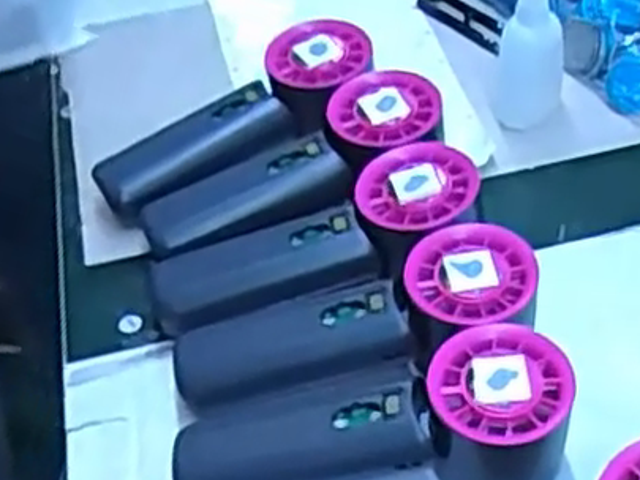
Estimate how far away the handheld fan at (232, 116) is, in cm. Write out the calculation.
Opposite edges: (111, 212), (365, 33)
Real size ≈ 16.3 cm
Apparent size = √((365 - 111)² + (212 - 33)²) = 311 px
Focal length ≈ 1040 px
Depth = focal length × real size / apparent size = 1040 × 16.3 / 311 = 54.5 cm
